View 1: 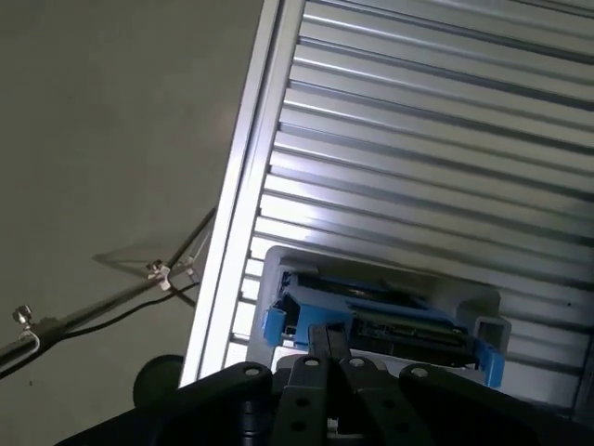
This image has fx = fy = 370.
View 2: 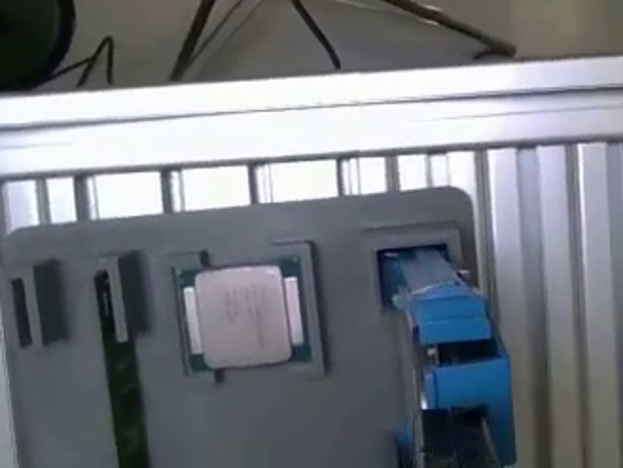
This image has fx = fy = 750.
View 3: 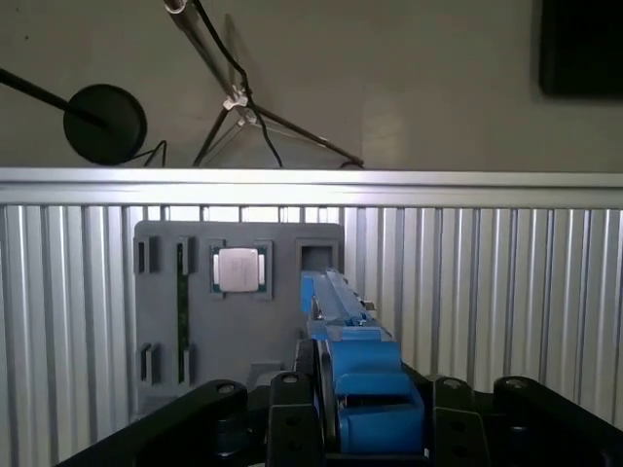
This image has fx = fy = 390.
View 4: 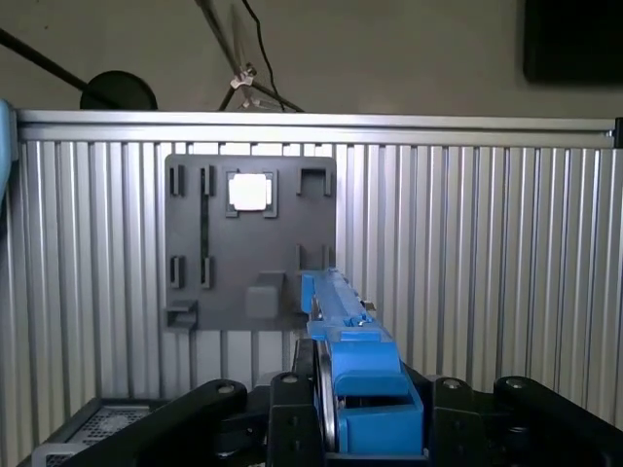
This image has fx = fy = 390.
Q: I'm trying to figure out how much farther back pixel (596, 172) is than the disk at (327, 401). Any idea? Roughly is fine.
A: Looks like 15 inches.
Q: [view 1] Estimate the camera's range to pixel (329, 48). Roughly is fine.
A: Around 13 inches.
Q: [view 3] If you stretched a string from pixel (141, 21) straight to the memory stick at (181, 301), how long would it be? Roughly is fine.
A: ~45 inches
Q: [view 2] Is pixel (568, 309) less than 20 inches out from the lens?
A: yes
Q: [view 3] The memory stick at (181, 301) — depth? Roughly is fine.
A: Approximately 15 inches.
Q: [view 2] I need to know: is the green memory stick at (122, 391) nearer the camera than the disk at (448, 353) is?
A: no
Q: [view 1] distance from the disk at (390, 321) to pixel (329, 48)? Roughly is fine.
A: Estimated: 10 inches.
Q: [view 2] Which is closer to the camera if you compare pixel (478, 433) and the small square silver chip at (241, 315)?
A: Pixel (478, 433) is in front.
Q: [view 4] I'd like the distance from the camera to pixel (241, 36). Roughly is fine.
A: Somewhere near 50 inches.
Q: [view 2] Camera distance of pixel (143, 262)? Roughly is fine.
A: Looks like 13 inches.
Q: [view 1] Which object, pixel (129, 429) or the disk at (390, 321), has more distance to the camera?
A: The disk at (390, 321) lies farther out.
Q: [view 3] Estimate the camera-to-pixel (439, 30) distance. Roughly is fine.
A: Somewhere near 48 inches.
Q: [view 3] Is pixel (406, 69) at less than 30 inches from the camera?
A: no
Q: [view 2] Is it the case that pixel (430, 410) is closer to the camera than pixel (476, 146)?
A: yes
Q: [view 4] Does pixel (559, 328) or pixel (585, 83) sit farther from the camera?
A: Pixel (585, 83) is more distant.
